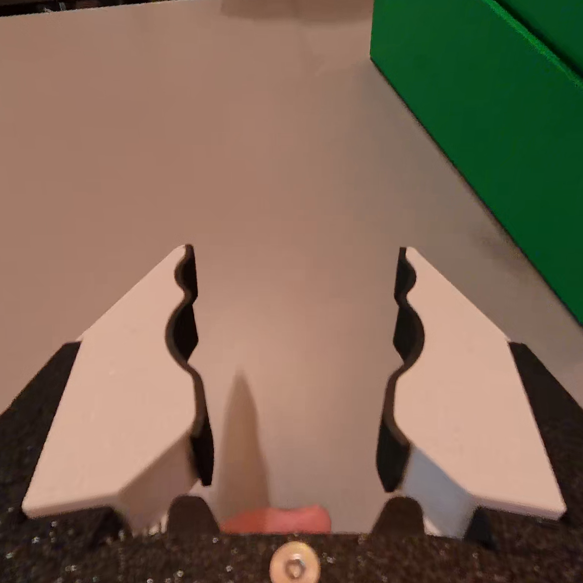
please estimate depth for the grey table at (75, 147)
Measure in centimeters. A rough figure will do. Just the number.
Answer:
29
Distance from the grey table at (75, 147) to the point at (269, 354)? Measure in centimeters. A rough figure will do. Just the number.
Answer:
21
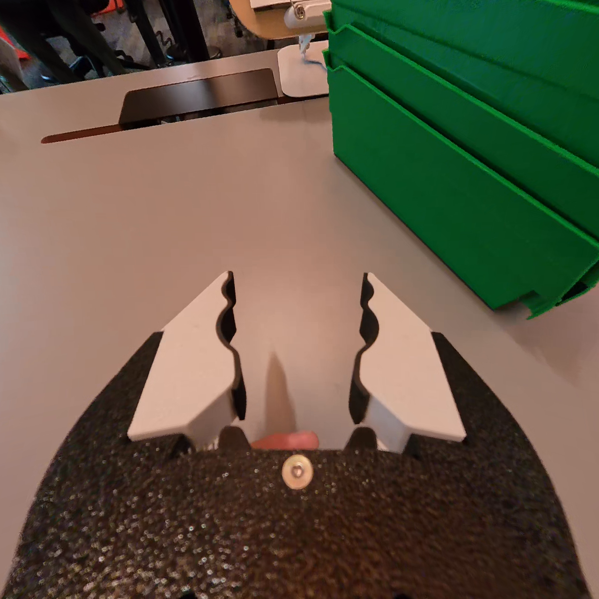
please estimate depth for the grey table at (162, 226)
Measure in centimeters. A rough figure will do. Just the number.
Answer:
30
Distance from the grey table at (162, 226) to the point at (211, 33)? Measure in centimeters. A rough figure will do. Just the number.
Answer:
292
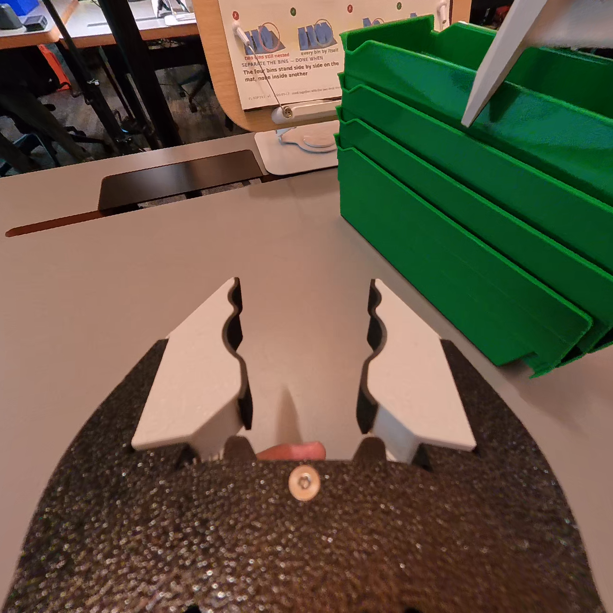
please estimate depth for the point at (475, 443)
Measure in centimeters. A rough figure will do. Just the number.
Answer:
6
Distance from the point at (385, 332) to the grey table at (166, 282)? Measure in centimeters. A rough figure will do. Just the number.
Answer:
29
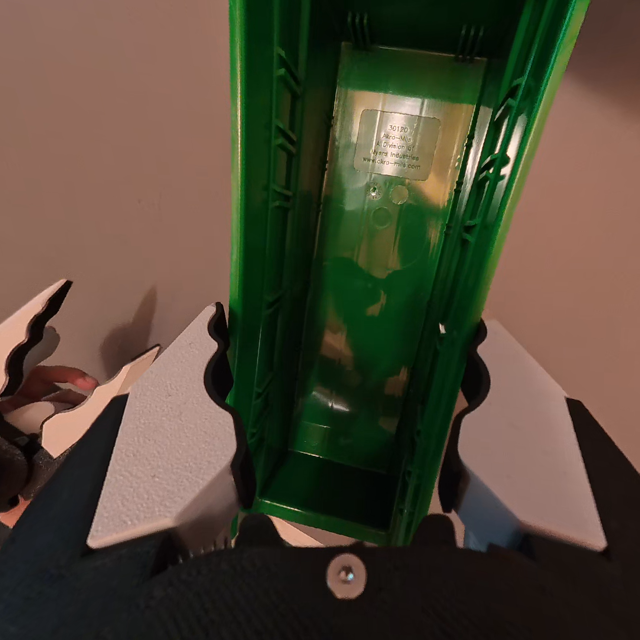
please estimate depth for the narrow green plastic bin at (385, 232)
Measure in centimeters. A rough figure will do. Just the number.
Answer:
19
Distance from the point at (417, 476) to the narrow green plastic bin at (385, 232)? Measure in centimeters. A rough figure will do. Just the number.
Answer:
13
